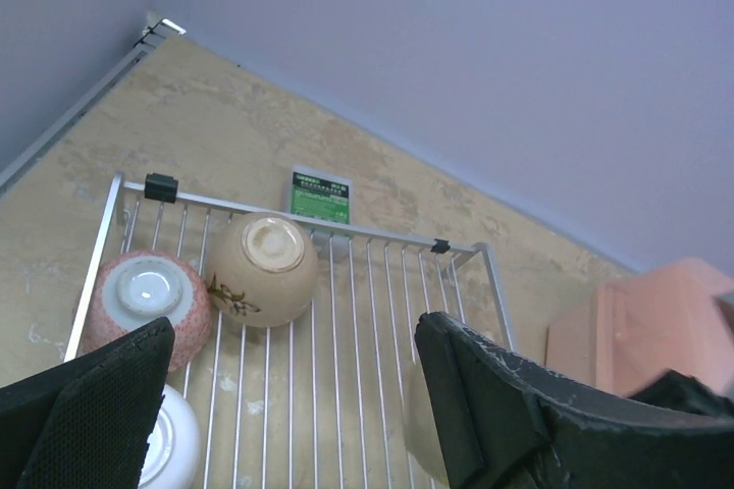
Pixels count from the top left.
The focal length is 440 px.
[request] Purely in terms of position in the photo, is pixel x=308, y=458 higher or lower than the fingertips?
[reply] lower
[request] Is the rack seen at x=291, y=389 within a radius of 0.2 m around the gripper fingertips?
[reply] no
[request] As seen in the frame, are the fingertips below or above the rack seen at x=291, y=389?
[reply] above
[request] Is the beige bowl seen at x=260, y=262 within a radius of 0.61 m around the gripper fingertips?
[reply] yes
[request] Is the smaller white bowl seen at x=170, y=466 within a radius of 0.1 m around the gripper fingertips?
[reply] no
